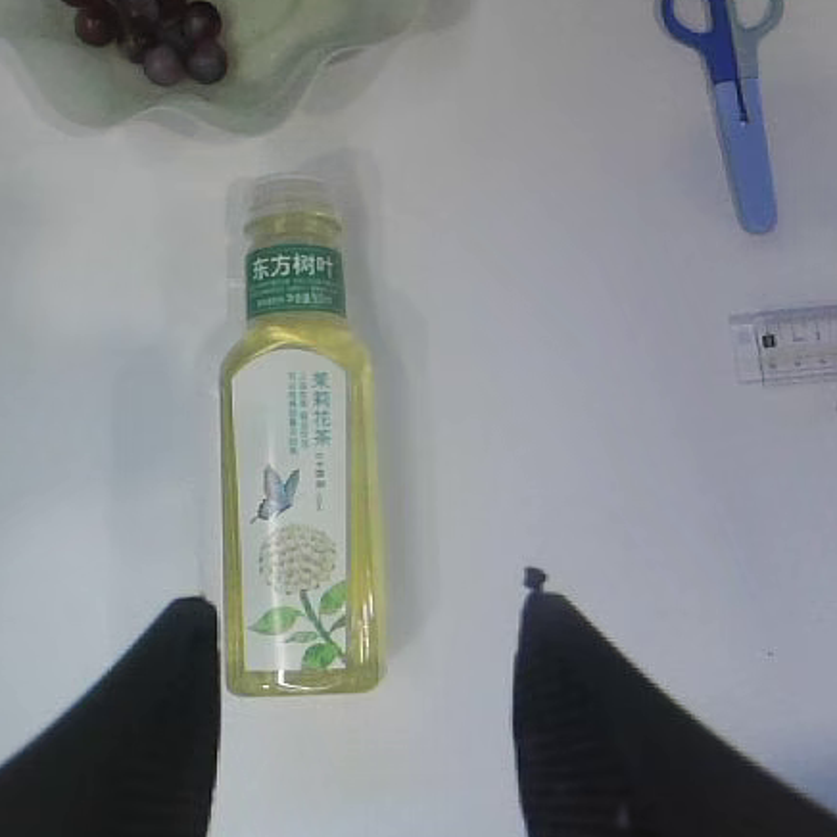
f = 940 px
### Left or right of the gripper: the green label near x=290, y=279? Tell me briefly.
Going by the photo, left.

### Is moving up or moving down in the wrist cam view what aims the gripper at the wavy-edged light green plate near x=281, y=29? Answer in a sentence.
Shift up.

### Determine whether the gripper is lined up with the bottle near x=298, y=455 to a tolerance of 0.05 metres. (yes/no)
no

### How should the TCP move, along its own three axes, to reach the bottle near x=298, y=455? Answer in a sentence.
Shift 0.023 metres to the left, 0.068 metres down and 0.224 metres forward.

